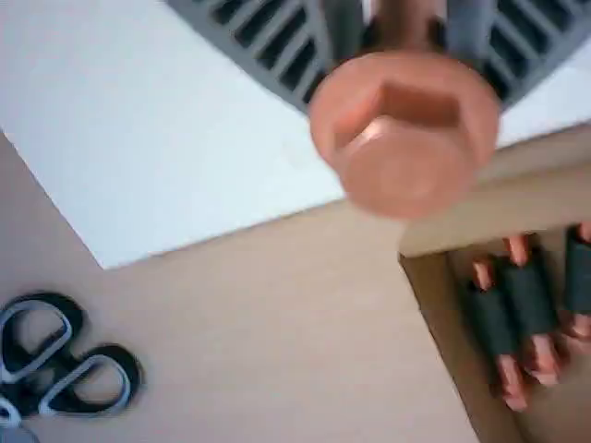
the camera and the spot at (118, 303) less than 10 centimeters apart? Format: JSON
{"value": false}
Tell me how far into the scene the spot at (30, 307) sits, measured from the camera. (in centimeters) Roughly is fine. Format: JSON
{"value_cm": 26}
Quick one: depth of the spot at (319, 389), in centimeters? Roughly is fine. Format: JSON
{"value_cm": 27}
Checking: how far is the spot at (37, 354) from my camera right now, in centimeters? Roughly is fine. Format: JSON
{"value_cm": 25}
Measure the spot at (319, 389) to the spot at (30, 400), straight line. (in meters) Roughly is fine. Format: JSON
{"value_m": 0.17}
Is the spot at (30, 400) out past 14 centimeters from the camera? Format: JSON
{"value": true}
